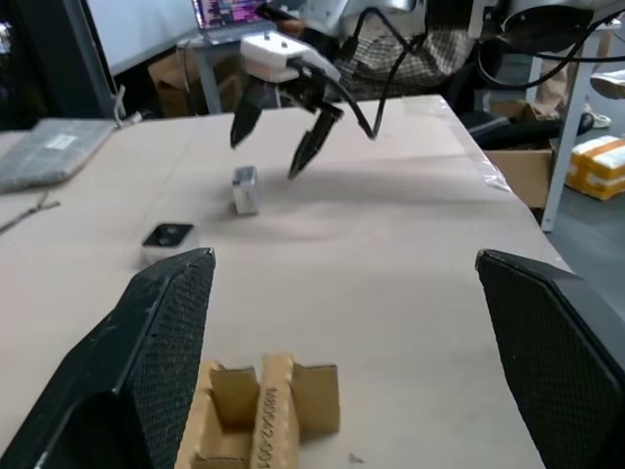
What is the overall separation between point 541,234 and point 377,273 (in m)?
0.15

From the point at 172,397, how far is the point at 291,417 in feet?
0.54

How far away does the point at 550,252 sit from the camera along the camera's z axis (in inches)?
14.36

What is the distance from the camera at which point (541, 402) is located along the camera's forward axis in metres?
0.08

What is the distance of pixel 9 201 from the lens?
1.775 ft

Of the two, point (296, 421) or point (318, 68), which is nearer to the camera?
point (296, 421)

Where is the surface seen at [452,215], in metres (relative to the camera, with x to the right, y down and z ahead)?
(0.130, -0.017, 0.419)

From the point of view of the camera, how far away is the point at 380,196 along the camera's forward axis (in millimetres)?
459

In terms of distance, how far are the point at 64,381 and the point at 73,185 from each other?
0.58 metres

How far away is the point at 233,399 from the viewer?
0.788ft

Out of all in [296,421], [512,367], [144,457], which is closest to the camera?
[144,457]

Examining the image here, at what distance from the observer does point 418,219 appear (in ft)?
1.37

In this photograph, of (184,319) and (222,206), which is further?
(222,206)

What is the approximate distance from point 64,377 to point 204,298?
40mm

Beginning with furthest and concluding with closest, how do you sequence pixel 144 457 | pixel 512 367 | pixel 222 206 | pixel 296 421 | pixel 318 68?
pixel 222 206 → pixel 318 68 → pixel 296 421 → pixel 512 367 → pixel 144 457

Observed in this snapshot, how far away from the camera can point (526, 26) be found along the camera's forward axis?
363 mm

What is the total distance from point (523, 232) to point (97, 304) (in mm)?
367

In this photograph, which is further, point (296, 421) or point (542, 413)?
point (296, 421)

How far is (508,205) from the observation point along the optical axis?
1.407 feet

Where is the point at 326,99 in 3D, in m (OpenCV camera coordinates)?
(0.013, -0.128, 0.425)

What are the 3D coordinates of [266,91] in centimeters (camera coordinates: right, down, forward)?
(-4.1, -12.8, 39.9)

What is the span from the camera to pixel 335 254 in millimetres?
383

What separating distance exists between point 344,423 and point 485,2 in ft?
1.11
